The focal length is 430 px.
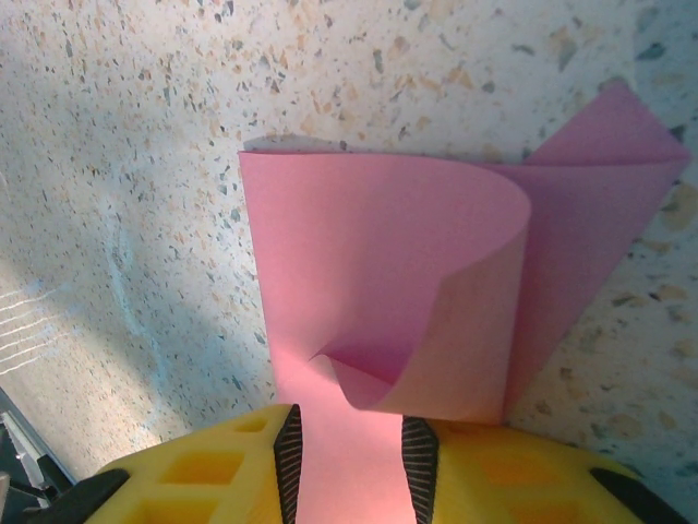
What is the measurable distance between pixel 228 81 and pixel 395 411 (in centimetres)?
7.9

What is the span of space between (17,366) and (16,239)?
0.22 m

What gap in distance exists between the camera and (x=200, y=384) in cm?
15.4

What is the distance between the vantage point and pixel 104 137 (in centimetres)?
13.8

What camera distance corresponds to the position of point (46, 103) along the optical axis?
0.16 meters

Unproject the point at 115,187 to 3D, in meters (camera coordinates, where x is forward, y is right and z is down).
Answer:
(0.145, -0.080, -0.027)

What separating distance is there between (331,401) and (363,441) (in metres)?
0.01

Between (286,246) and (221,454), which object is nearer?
(221,454)

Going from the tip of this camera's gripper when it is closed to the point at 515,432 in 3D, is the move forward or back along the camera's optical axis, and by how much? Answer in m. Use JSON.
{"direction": "back", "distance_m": 0.019}

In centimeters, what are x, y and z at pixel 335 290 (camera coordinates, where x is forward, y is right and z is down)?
(9.0, -0.3, 0.5)

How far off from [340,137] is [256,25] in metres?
0.03

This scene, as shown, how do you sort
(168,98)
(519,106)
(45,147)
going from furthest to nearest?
(45,147)
(168,98)
(519,106)

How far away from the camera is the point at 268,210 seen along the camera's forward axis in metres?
0.10

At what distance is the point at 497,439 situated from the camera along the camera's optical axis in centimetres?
7.2

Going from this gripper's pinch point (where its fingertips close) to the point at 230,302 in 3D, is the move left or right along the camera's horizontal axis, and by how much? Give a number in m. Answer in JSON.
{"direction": "left", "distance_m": 0.036}

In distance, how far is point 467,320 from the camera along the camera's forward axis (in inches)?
2.82

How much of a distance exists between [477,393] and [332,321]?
34 mm

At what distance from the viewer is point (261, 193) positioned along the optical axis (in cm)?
9.5

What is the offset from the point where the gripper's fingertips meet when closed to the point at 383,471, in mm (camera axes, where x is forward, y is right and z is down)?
(7, 6, 13)

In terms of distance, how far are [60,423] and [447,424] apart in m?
0.40

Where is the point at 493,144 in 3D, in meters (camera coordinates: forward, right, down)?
(0.063, 0.021, -0.018)

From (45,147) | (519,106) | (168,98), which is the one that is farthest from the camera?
(45,147)

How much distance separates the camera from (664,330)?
0.186 ft

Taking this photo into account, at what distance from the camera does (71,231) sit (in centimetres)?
18.6

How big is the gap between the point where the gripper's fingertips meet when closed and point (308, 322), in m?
0.03

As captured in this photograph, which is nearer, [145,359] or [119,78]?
[119,78]

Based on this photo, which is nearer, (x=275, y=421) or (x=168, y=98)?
(x=275, y=421)
